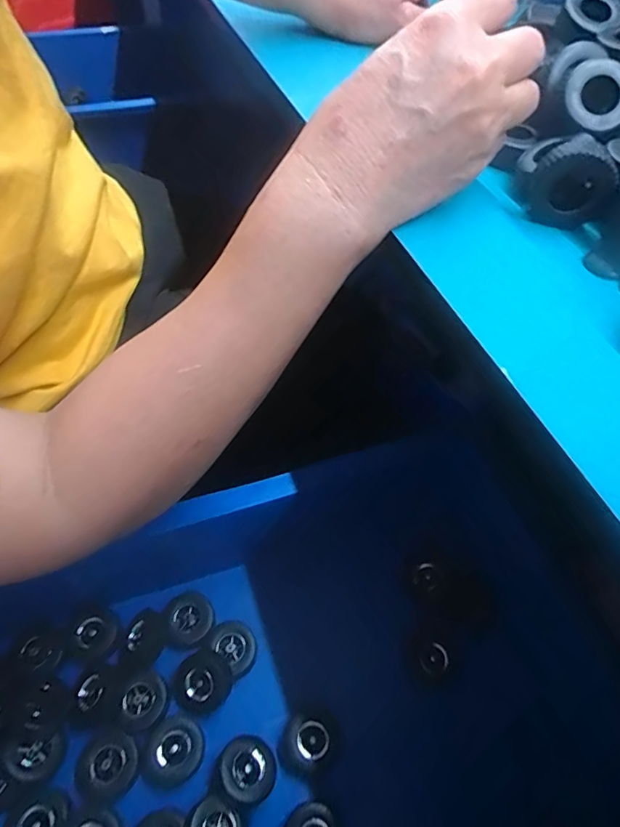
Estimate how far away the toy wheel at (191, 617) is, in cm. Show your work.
Edges: (188, 591), (188, 649)
Real size ≈ 4.3 cm
Apparent size = 649 − 591 = 58 px
Focal length ≈ 500 px
Depth = focal length × real size ÷ apparent size = 500 × 4.3 ÷ 58 = 37.1 cm
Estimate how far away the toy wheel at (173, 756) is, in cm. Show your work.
Edges: (174, 716), (173, 787)
Real size ≈ 4.8 cm
Apparent size = √((174 − 173)² + (787 − 716)²) = 71 px
Depth = focal length × real size ÷ apparent size = 500 × 4.8 ÷ 71 = 33.8 cm
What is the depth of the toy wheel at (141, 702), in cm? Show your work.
Edges: (140, 672), (140, 731)
Real size ≈ 4.1 cm
Apparent size = 731 − 672 = 59 px
Depth = focal length × real size ÷ apparent size = 500 × 4.1 ÷ 59 = 34.7 cm
